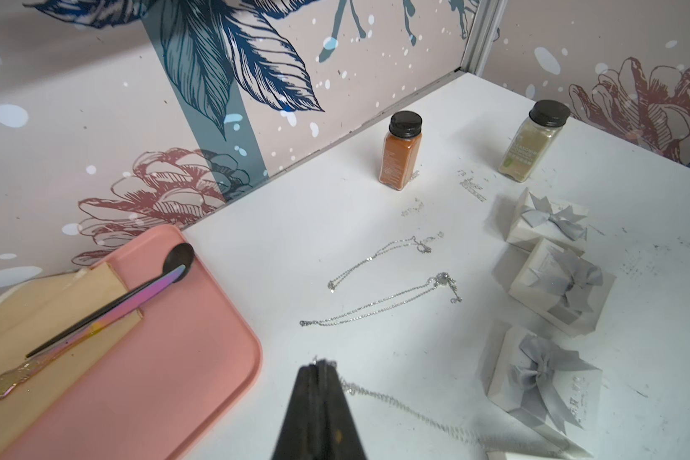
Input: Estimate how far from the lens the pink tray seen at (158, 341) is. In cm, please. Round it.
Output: It's 33 cm away.
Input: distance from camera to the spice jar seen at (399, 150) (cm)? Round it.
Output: 39 cm, roughly.
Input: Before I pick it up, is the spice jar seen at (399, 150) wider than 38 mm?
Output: Yes.
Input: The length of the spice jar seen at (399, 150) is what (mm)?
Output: 109 mm, roughly.
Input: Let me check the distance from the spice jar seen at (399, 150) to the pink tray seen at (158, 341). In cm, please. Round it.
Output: Just about 38 cm.
